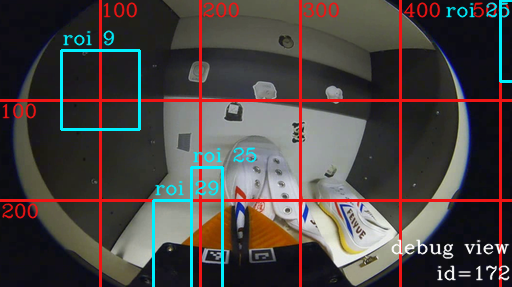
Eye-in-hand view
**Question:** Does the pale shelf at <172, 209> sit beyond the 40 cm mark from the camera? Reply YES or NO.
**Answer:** NO

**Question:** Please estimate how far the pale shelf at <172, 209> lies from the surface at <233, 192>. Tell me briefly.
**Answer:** About 15.8 cm.

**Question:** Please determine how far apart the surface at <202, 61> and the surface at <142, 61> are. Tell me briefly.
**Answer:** About 11.0 cm, straight-line.

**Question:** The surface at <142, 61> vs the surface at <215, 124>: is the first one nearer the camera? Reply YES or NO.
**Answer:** YES

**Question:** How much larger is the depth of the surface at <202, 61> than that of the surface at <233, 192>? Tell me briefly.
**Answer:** 8.1 cm more distance.

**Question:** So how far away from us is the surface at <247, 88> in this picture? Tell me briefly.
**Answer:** About 26.4 cm from the camera.

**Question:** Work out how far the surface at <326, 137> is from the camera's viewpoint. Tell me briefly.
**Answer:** Close to 33.8 cm.

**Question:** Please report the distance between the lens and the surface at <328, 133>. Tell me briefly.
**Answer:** The surface at <328, 133> sits about 33.5 cm away.

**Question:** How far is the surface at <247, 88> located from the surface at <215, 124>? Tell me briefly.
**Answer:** approx 10.0 cm

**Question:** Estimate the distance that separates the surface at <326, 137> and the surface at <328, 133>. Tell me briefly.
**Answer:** ~0.9 cm

